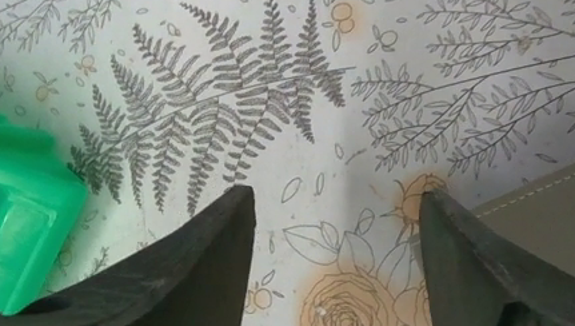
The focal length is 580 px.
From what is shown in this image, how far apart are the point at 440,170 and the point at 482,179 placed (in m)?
0.01

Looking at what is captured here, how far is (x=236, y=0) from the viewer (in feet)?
0.85

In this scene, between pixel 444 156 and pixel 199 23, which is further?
pixel 199 23

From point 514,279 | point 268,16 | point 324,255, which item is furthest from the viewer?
point 268,16

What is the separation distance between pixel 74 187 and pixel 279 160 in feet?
0.29

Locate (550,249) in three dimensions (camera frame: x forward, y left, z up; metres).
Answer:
(0.173, -0.081, -0.027)

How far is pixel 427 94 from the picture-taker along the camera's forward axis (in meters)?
0.21

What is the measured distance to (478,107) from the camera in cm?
20.6

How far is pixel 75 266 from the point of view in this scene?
29.1 centimetres

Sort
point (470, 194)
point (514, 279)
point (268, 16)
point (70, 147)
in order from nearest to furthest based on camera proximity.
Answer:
1. point (514, 279)
2. point (470, 194)
3. point (268, 16)
4. point (70, 147)

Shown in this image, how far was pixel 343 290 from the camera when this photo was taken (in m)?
0.23

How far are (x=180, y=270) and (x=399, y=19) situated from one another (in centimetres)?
16.1

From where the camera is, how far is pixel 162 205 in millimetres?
270

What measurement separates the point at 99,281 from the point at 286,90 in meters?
0.16

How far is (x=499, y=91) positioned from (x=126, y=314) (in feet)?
0.55

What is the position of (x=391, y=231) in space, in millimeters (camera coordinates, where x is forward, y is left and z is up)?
(218, -40, -26)

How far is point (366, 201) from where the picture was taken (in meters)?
0.22

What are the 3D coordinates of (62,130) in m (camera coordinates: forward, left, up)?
(0.304, 0.114, 0.017)

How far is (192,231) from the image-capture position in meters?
0.11

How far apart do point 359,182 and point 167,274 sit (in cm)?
14.2

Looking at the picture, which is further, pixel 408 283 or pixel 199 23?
pixel 199 23

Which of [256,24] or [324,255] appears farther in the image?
[256,24]

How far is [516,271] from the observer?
8.9cm
